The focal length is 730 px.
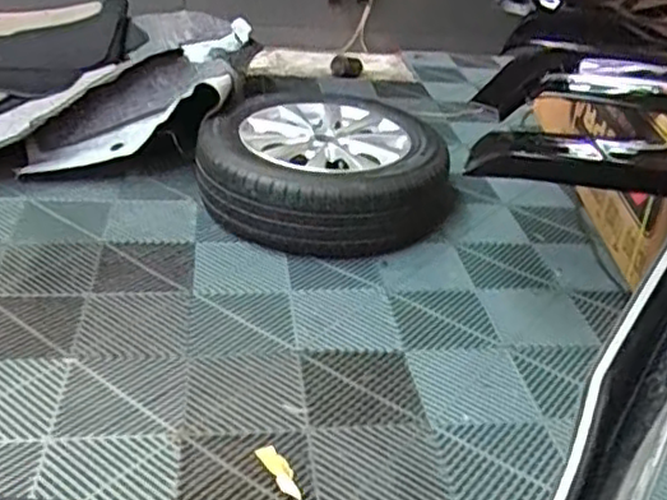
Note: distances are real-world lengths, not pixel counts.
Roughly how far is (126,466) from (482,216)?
1099mm

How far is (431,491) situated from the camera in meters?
1.072

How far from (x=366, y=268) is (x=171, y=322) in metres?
0.435

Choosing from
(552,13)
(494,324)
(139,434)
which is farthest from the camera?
(552,13)

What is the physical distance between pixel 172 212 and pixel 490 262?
77.8 centimetres

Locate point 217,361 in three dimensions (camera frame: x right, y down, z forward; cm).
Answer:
(-20.4, 19.6, 128.1)

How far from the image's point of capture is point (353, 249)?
1.607 metres

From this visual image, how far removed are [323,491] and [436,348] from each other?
420 mm

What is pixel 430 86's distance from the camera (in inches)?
111.37

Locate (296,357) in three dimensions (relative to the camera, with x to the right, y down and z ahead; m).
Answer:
(-0.066, 0.191, 1.293)

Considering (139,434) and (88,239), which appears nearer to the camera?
(139,434)

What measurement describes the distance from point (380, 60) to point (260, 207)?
149.4cm

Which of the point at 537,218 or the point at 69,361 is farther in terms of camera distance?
the point at 537,218

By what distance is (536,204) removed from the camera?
1.887 metres

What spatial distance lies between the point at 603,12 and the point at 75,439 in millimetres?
2133

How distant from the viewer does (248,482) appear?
1047 millimetres

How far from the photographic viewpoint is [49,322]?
1.392m

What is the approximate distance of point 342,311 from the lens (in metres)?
1.438

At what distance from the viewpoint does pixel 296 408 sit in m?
1.185

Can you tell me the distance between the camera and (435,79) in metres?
2.799

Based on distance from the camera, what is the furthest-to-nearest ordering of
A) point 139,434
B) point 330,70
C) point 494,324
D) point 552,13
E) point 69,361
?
1. point 330,70
2. point 552,13
3. point 494,324
4. point 69,361
5. point 139,434

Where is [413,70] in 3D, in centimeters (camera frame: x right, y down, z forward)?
(30.6, -68.0, 279.1)

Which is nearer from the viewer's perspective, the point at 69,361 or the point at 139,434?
the point at 139,434
